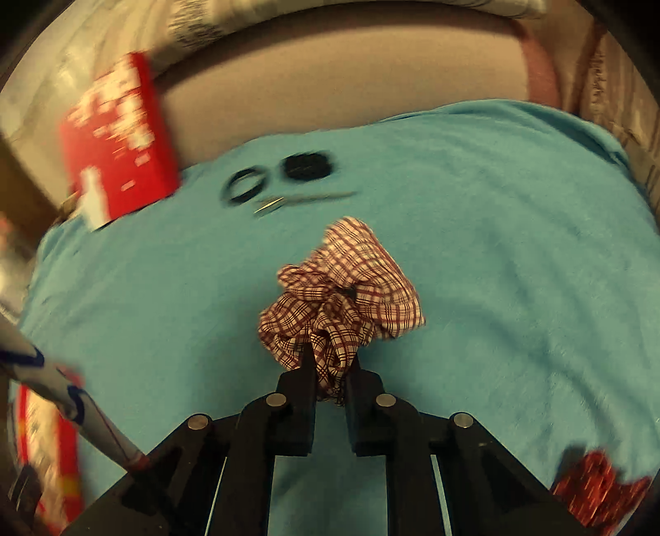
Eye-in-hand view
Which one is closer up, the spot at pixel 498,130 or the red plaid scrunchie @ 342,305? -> From the camera's viewpoint, the closer of the spot at pixel 498,130 and the red plaid scrunchie @ 342,305 is the red plaid scrunchie @ 342,305.
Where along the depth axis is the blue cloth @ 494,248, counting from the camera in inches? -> In camera coordinates, the blue cloth @ 494,248 has a depth of 5.5 inches.
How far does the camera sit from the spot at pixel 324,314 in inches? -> The spot at pixel 324,314 has a depth from the camera of 4.2 inches.
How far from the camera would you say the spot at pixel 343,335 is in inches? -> The z-distance from the camera to the spot at pixel 343,335 is 4.0 inches.
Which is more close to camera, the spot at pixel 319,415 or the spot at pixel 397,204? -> Of the spot at pixel 319,415 and the spot at pixel 397,204, the camera is closer to the spot at pixel 319,415.
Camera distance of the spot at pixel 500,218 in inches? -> Seen from the camera, the spot at pixel 500,218 lies at a depth of 5.9 inches.
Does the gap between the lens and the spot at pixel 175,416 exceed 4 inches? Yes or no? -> Yes
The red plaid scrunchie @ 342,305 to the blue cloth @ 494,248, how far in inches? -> The distance separating the red plaid scrunchie @ 342,305 and the blue cloth @ 494,248 is roughly 4.5 inches.
